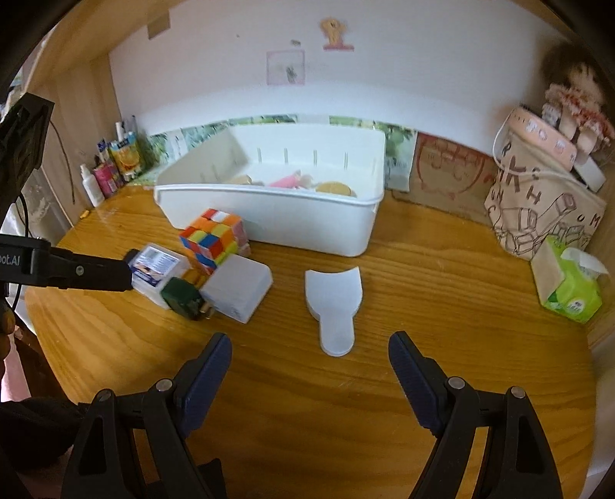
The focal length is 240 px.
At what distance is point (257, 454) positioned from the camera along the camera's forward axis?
0.145m

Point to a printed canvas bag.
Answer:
(538, 207)

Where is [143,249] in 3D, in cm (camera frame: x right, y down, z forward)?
(-22.2, -3.0, 25.7)

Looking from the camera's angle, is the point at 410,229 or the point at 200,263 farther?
the point at 410,229

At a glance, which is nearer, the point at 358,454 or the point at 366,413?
the point at 358,454

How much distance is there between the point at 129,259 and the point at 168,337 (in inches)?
5.42

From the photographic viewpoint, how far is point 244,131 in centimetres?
40.7

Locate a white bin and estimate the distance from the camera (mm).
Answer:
(277, 218), 251 mm

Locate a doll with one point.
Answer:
(577, 103)

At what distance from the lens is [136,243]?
31.5 centimetres

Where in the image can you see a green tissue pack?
(568, 284)

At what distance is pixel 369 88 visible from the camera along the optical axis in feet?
0.968

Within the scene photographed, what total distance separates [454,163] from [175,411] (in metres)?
0.479

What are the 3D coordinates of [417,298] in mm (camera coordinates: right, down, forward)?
(114, 29, 237)

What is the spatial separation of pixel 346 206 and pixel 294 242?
8.5 cm

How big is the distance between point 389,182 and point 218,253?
0.315 metres

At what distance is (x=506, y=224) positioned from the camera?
0.269 metres

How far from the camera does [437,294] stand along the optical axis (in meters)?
0.239

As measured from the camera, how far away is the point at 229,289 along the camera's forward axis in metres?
0.215

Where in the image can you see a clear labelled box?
(153, 268)

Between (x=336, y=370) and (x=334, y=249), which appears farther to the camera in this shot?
(x=334, y=249)

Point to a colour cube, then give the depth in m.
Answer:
(213, 239), 0.225 m

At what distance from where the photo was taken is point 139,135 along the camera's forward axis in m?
0.471
